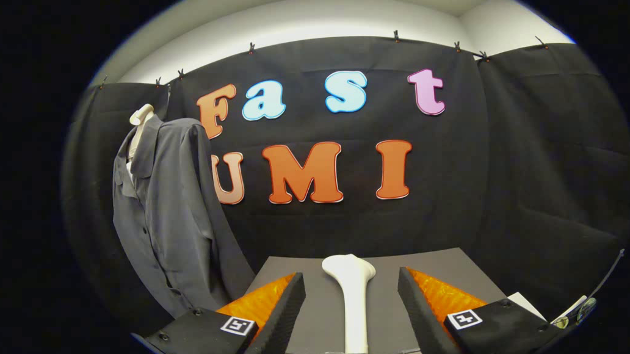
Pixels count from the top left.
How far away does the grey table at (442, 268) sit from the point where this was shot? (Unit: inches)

Approximately 13.5 inches.

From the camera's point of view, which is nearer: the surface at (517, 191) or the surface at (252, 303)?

The surface at (252, 303).

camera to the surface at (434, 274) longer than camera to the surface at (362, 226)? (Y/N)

N.

